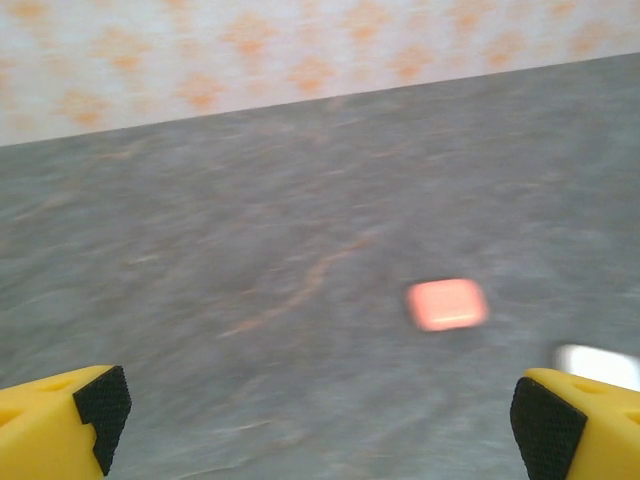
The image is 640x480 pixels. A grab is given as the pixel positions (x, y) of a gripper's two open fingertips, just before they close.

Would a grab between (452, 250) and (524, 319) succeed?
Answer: No

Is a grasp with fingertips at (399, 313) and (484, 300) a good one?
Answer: Yes

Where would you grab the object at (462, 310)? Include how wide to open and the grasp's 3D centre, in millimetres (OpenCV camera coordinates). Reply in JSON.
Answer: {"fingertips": [[432, 278], [455, 342]], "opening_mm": 64, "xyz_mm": [116, 61, 355]}

